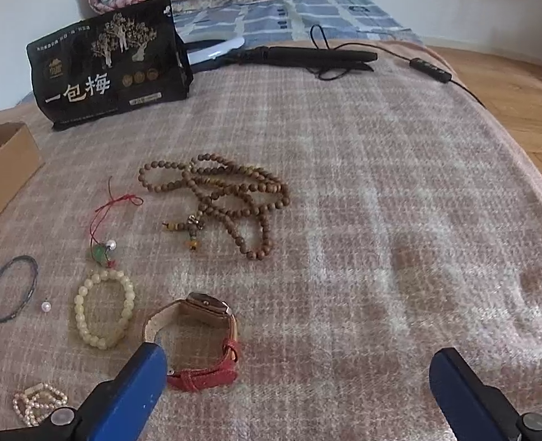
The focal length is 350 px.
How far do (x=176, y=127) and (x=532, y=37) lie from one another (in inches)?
80.82

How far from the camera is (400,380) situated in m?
0.17

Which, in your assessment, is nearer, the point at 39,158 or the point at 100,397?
the point at 100,397

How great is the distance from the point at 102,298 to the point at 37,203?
0.624 feet

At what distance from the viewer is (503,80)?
1.22 m

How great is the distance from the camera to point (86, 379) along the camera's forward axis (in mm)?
187

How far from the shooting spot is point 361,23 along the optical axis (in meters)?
0.74

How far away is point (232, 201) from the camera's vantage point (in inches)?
11.16

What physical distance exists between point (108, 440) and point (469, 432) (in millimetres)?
95

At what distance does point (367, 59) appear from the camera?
0.45 m

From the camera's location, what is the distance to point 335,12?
85.0 cm

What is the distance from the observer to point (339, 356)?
184 millimetres

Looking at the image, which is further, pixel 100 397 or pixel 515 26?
pixel 515 26

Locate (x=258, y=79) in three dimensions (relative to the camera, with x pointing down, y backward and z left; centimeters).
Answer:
(-19.9, -46.0, 1.9)

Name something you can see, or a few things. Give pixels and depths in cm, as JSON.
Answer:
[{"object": "watch", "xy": [203, 336], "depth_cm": 20.5}]

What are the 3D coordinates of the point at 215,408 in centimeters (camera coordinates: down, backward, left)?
(10.4, -17.1, 3.3)

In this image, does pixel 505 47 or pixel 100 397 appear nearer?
pixel 100 397

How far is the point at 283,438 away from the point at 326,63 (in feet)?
1.55
